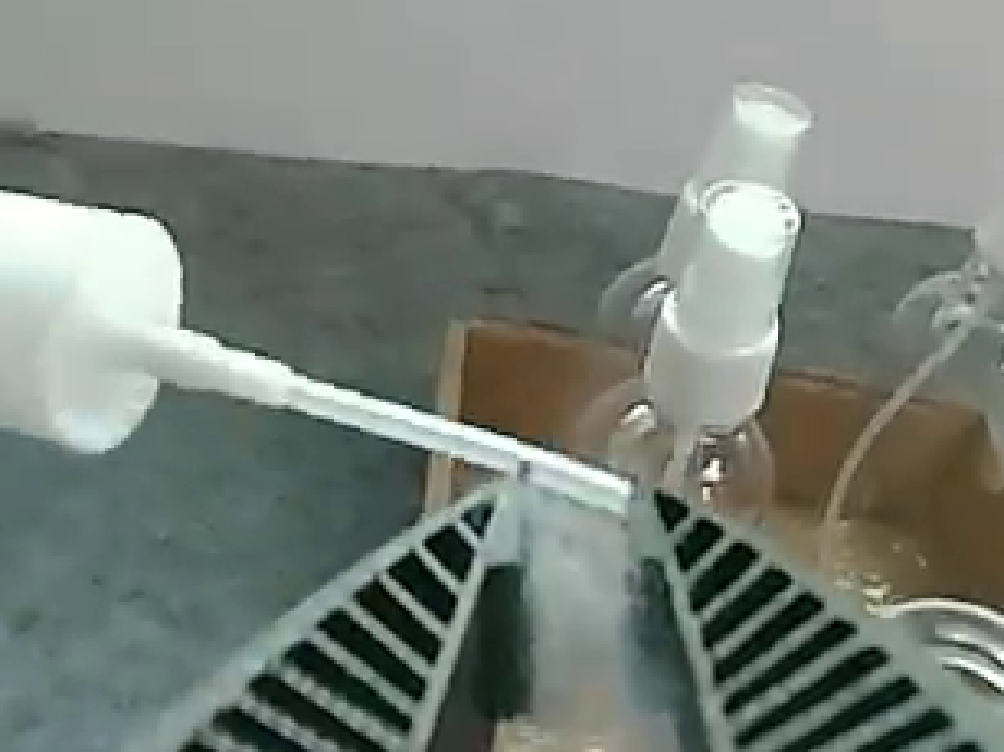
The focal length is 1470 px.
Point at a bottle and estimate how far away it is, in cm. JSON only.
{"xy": [757, 142], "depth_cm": 28.6}
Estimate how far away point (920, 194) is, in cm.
55.6
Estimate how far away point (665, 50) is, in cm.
49.9
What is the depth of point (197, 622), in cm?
33.0
